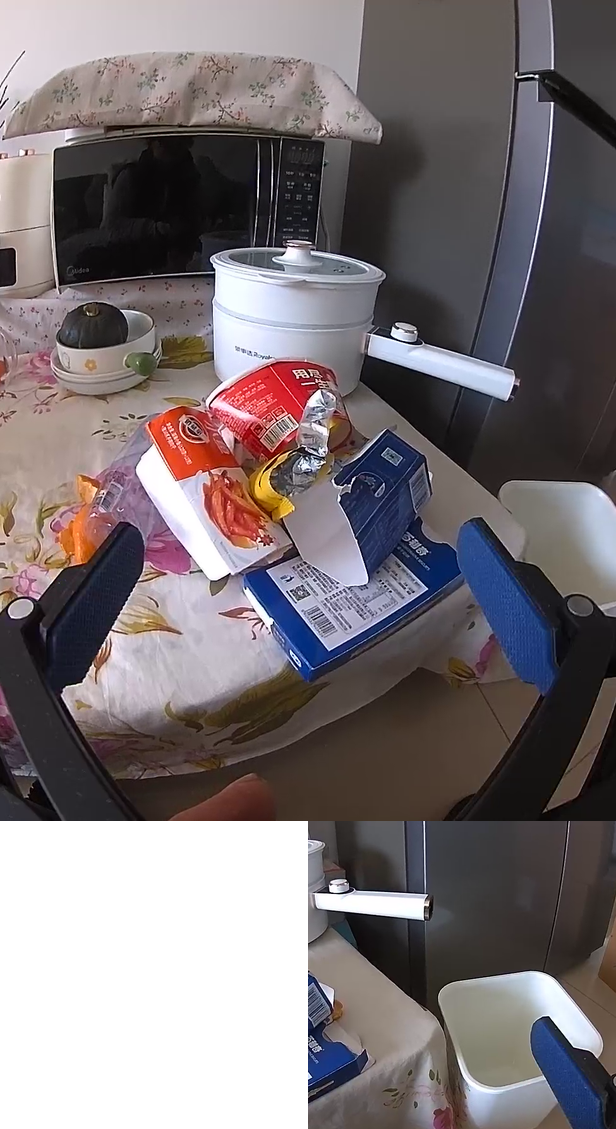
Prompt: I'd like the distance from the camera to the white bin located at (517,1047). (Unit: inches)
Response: 24.9 inches.

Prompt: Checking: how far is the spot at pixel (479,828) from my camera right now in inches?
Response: 18.9 inches.

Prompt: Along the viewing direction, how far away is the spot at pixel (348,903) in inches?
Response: 17.6 inches.

